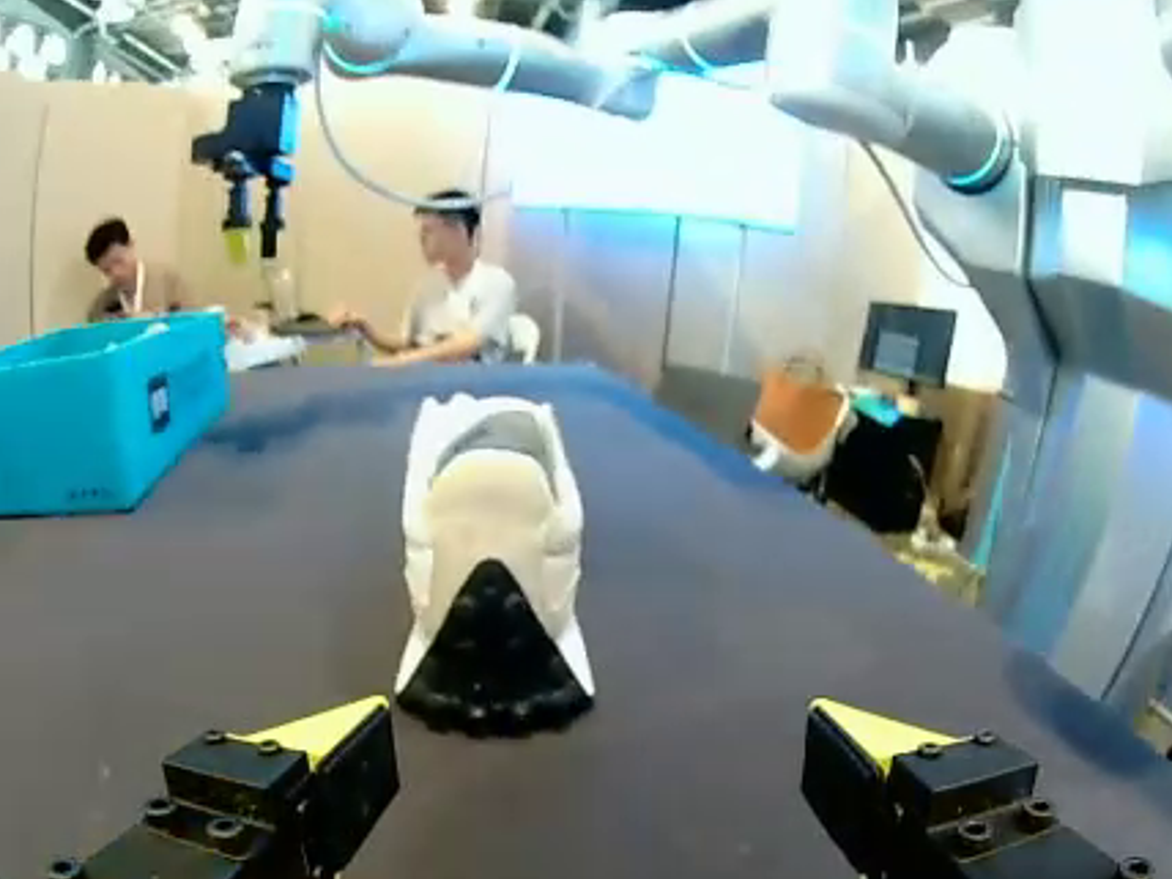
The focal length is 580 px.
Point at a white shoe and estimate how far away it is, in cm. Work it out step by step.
Position in the image: (494, 655)
Opposite edges: (406, 559), (578, 567)
Span in the image = √((578 - 406)² + (567 - 559)²) = 172 px
Real span ≈ 7.4 cm
Distance from the camera = focal length · real span / span in the image = 580 · 7.4 / 172 = 25.0 cm
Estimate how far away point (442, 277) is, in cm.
197.7
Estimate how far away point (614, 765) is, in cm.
23.2
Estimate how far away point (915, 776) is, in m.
0.07
